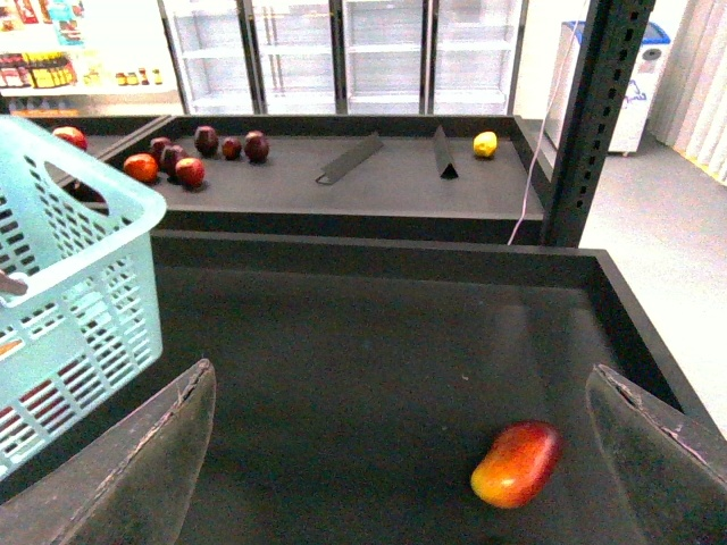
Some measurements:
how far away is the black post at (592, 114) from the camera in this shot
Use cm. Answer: 65.1 cm.
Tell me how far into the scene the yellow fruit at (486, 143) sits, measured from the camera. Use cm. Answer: 129.1 cm.
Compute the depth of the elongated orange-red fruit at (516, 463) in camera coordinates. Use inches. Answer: 17.9 in.
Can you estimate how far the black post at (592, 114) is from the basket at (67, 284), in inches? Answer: 26.8 in.
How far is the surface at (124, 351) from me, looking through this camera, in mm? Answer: 447 mm.
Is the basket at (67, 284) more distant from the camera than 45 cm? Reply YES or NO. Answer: NO.
